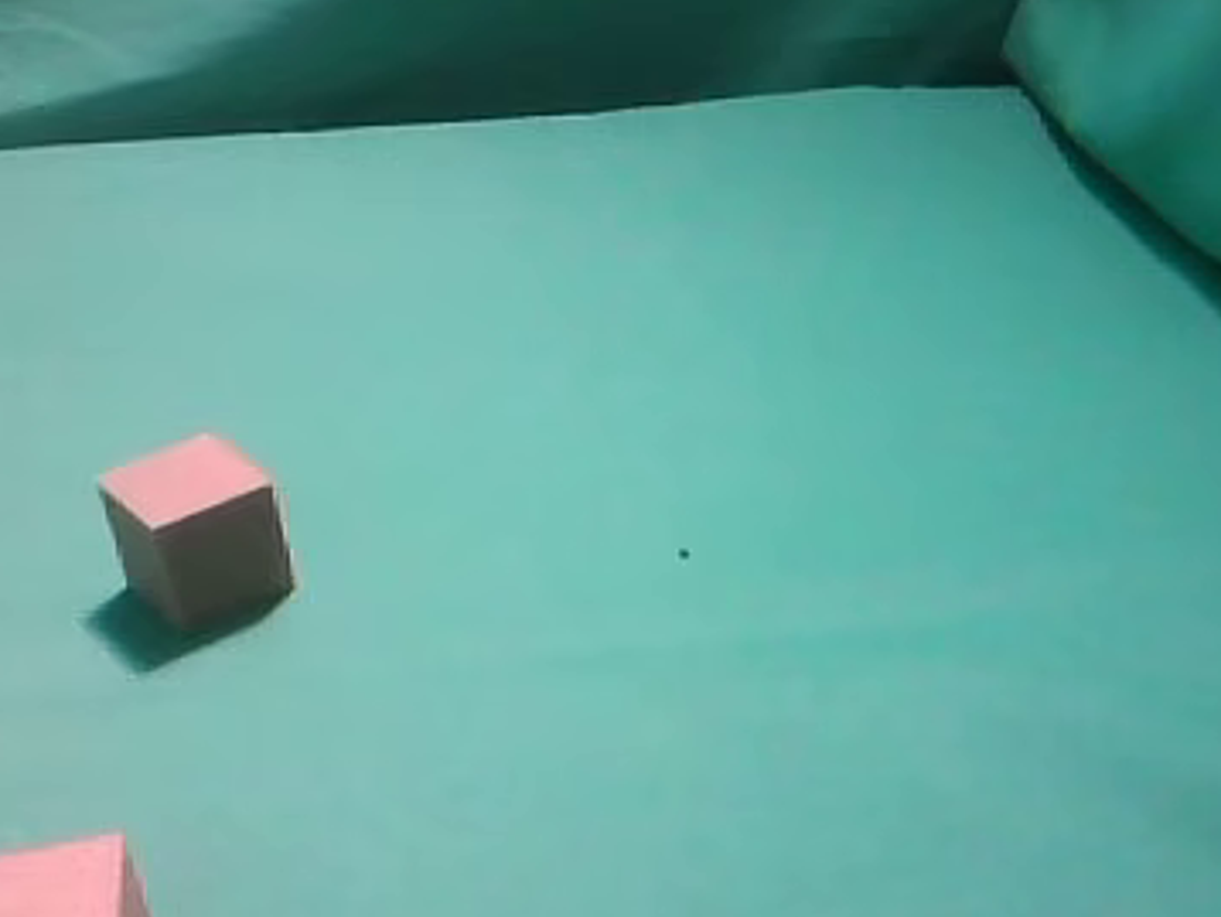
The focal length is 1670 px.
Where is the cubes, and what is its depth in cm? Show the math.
Position in the image: (192, 530)
Edges: (171, 445), (231, 622)
Apparent span = √((231 − 171)² + (622 − 445)²) = 187 px
Real span ≈ 4.5 cm
Distance = focal length × real span / apparent span = 1670 × 4.5 / 187 = 40.2 cm
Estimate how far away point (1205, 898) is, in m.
0.309
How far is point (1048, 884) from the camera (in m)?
0.314
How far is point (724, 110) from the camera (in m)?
0.658
